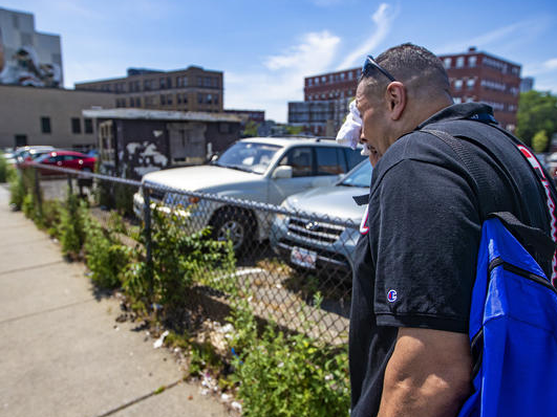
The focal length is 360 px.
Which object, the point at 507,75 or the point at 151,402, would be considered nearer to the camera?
the point at 151,402

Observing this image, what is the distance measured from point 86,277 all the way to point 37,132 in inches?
1763

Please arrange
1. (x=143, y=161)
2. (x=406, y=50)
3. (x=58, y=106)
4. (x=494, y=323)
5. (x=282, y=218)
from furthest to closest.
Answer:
(x=58, y=106), (x=143, y=161), (x=282, y=218), (x=406, y=50), (x=494, y=323)

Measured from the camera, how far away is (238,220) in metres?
5.20

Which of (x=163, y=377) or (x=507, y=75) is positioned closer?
(x=163, y=377)

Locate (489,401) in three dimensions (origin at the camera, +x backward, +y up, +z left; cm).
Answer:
(-77, -40, -44)

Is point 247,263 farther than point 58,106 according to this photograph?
No

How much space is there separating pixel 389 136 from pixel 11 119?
49.1m

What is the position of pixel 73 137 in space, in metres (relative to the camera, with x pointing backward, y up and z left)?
(-42.88, 8.59, 24.83)

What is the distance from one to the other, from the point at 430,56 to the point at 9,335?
4.21 m

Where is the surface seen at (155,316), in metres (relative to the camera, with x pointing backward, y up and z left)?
(-3.59, -1.09, 1.23)

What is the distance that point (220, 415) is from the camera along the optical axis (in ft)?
8.32

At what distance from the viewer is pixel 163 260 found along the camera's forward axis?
3444mm

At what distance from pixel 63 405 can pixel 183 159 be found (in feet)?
26.9

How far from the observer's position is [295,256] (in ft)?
11.5

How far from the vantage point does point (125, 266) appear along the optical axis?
409 cm

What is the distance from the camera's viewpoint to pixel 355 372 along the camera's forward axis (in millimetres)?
1239

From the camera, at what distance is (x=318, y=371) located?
215 centimetres

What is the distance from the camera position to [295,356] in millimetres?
2233

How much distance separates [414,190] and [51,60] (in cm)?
8545

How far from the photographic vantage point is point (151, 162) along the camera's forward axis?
951cm

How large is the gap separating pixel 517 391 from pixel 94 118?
11038mm

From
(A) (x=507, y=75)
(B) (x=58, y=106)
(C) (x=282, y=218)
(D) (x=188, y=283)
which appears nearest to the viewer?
(D) (x=188, y=283)
